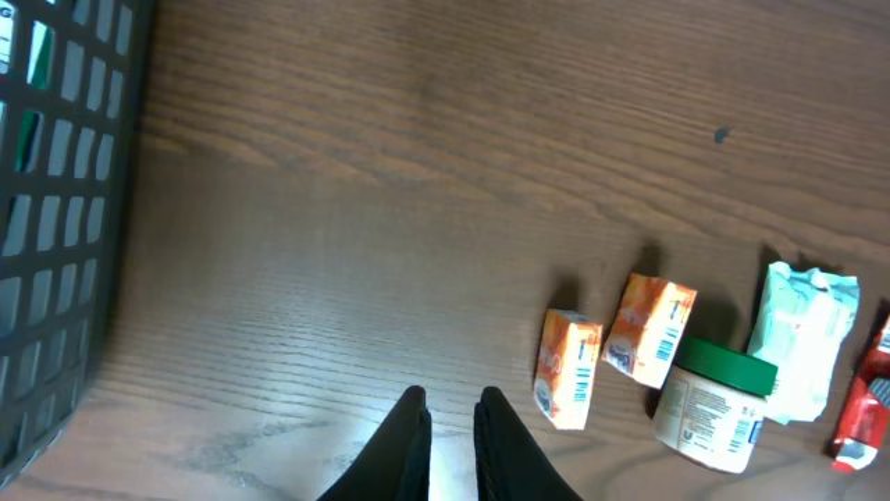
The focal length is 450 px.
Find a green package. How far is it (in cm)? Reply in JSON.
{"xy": [811, 298], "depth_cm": 35.9}
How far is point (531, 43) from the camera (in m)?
0.339
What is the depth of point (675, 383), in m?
0.342
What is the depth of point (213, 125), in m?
0.310
